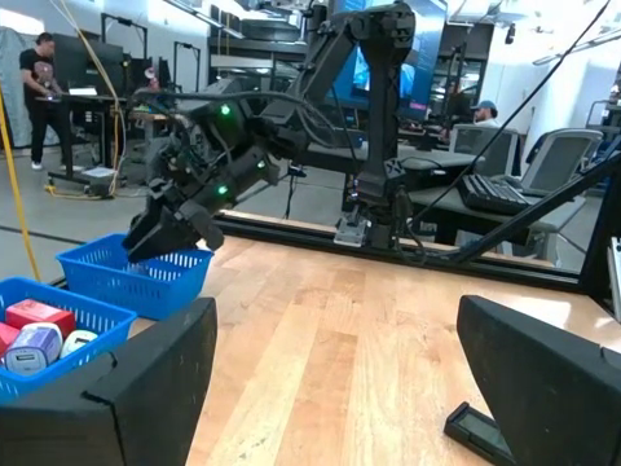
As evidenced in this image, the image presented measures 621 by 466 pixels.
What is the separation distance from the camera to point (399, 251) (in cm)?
74.8

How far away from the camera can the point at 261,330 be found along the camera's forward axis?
0.478 metres

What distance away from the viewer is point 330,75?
1.876 ft

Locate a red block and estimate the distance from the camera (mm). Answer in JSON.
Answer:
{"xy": [38, 315], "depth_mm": 358}

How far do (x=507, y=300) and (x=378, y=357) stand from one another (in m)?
0.301

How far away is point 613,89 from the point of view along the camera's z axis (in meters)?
3.728

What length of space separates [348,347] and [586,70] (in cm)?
435.2

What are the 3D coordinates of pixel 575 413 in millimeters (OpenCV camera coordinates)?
(43, 29, 69)

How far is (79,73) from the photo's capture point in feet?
11.720

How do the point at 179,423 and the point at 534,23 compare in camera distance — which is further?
the point at 534,23

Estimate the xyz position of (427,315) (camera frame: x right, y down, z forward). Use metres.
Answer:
(0.157, 0.111, 0.566)

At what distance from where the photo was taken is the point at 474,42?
397.4 cm

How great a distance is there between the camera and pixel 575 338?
0.260 ft

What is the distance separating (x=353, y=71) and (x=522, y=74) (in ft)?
11.197

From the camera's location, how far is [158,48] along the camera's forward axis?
4.369m

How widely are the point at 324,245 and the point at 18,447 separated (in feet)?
2.414

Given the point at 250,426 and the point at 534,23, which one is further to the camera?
the point at 534,23

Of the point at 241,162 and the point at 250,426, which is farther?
the point at 241,162
